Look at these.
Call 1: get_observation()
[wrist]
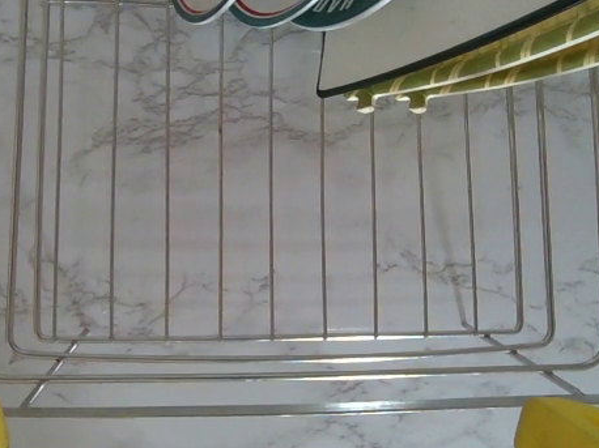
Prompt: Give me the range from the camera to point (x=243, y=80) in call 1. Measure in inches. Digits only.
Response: 12.8

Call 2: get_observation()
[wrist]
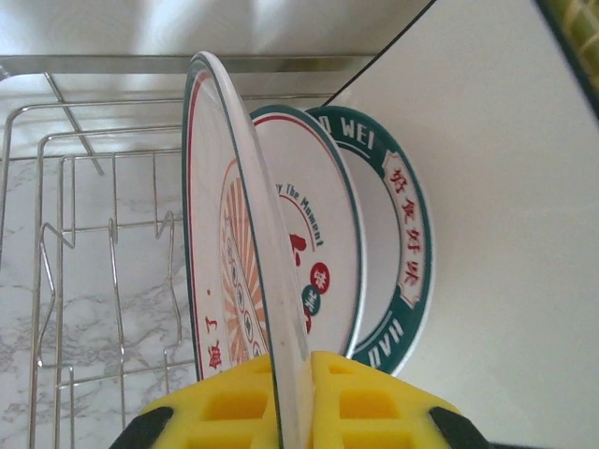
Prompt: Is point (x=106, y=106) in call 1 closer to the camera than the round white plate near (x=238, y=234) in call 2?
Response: no

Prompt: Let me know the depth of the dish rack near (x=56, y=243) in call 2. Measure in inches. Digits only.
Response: 11.6

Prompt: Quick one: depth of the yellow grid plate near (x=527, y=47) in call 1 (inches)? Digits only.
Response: 9.2

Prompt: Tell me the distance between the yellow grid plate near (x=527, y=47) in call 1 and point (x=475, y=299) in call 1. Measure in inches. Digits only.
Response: 6.5

